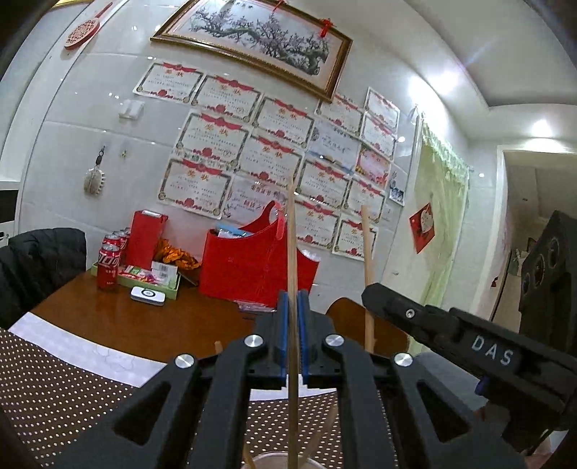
The spot at pixel (332, 347) is how far from the camera?
The spot at pixel (332, 347) sits about 7.6 cm away.
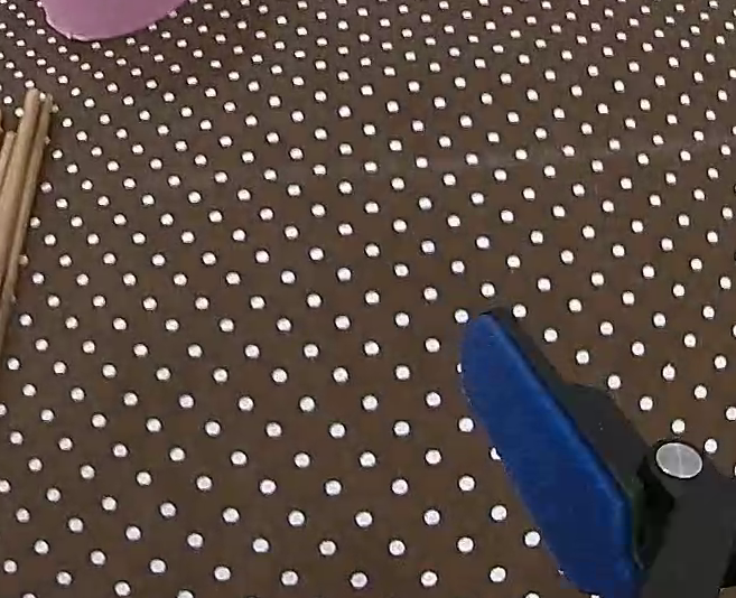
The spot at pixel (185, 562) is how far from the camera?
The spot at pixel (185, 562) sits about 17.1 cm away.
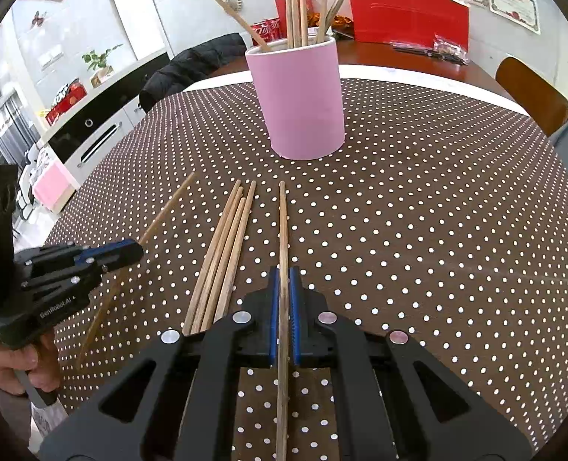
The spot at pixel (183, 197) is how far from the camera?
The spot at pixel (183, 197) sits about 22.2 cm away.
